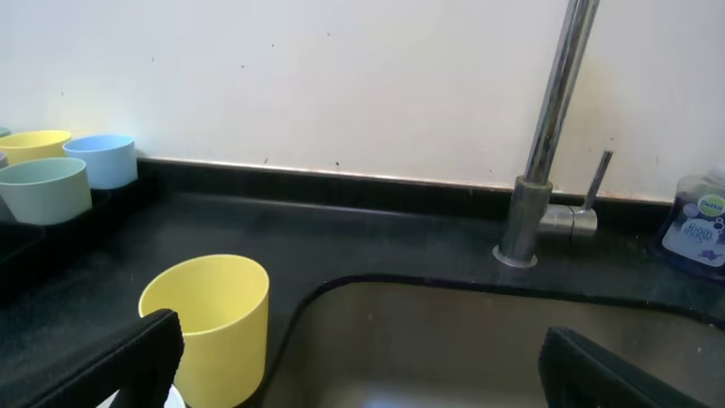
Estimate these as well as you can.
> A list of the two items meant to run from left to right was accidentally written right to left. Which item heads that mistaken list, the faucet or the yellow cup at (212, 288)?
the faucet
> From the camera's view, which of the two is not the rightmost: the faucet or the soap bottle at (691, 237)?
the faucet
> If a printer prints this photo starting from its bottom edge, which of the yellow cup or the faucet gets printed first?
the yellow cup
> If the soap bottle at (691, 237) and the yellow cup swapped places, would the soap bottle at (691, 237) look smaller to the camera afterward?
no
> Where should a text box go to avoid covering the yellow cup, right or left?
right
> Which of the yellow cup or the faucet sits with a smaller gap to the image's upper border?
the faucet
